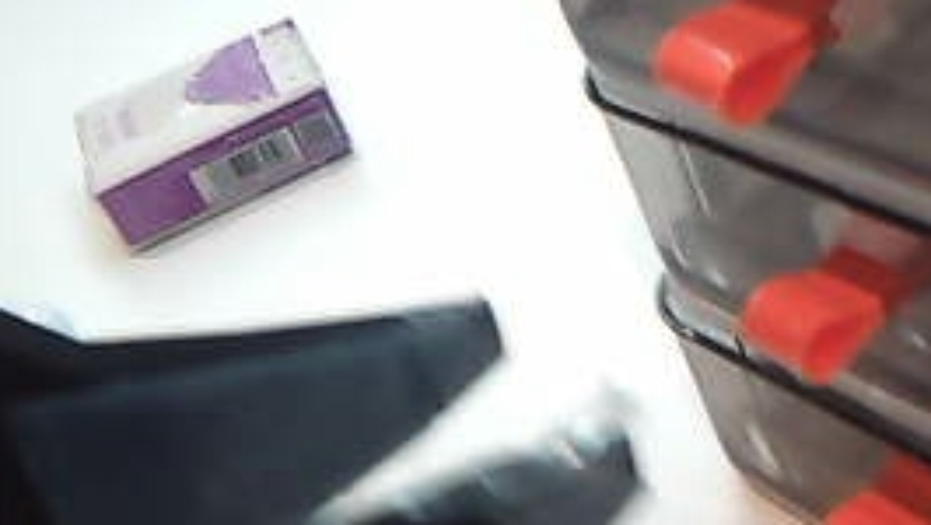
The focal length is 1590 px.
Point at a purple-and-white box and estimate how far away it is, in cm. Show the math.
Location: (239, 120)
Endpoints: (93, 186), (324, 85)
Apparent size = √((324 − 93)² + (186 − 85)²) = 252 px
Actual size ≈ 7.3 cm
Distance = focal length × actual size ÷ apparent size = 1590 × 7.3 ÷ 252 = 46.1 cm
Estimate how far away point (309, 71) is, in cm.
47.3
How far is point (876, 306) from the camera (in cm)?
24.0
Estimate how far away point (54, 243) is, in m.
0.50
